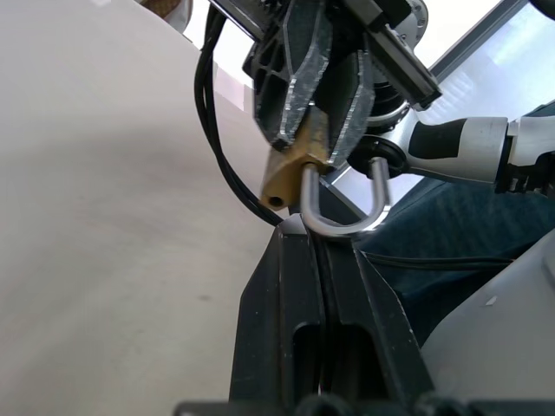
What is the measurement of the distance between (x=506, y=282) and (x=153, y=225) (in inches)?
10.81

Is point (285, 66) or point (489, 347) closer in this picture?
point (285, 66)

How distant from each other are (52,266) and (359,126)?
0.599ft

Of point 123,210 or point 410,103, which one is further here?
point 123,210

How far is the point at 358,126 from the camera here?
9.7 cm

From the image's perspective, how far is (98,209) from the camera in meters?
0.237

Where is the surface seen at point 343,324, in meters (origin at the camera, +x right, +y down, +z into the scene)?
(0.012, 0.021, 0.061)

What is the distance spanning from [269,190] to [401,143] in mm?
278

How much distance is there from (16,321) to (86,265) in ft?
0.156

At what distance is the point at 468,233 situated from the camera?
0.609 meters

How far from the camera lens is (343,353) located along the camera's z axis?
6.4cm

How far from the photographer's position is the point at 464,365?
0.246 m

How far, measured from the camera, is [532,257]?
0.834 ft

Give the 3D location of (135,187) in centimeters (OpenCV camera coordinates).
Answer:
(-11.5, -1.7, 27.8)

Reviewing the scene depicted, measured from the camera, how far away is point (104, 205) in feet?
0.796

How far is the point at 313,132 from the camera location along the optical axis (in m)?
0.085

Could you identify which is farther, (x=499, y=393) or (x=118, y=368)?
(x=499, y=393)
